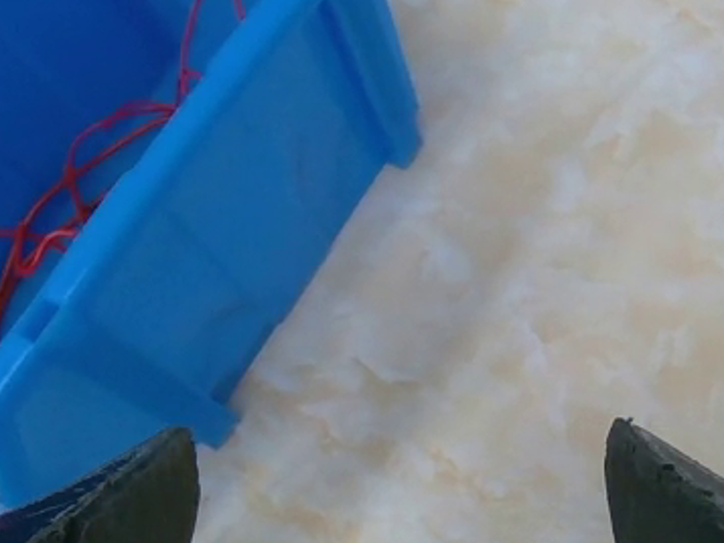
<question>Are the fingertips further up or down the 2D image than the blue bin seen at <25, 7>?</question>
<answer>down</answer>
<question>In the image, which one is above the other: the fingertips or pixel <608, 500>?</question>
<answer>the fingertips</answer>
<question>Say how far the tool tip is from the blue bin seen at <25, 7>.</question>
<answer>approx 26.4 cm</answer>
